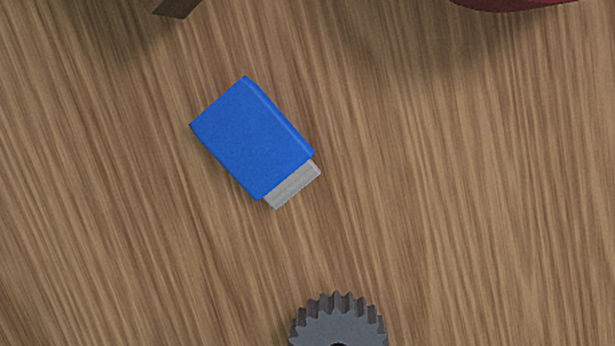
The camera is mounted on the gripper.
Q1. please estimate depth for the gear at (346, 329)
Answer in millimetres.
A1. Around 212 mm.

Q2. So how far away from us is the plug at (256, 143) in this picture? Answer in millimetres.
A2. Estimated at 202 mm.

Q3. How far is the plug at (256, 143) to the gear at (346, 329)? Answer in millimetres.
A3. 87 mm

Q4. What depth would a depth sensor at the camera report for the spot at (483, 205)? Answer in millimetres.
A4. Looks like 212 mm.

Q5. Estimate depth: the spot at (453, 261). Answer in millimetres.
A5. It's about 219 mm away.

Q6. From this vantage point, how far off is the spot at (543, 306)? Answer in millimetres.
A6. The camera is 222 mm from the spot at (543, 306).

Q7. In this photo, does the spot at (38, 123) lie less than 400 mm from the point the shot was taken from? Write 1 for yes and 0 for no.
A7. 1

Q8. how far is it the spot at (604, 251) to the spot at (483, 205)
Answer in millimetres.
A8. Straight line: 59 mm.

